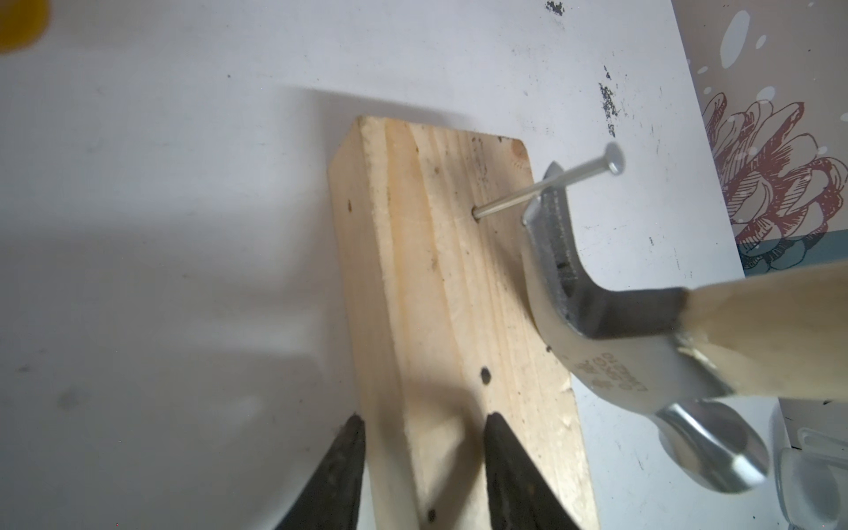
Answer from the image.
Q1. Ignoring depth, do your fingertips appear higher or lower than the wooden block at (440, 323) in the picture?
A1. In the picture, the fingertips appear lower than the wooden block at (440, 323).

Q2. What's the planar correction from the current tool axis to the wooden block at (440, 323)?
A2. Go 0.6 centimetres to the right and 2.9 centimetres up.

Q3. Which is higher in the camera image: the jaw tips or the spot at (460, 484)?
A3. The jaw tips are higher in the camera image.

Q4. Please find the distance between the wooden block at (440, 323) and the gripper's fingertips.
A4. About 3.2 centimetres from the wooden block at (440, 323).

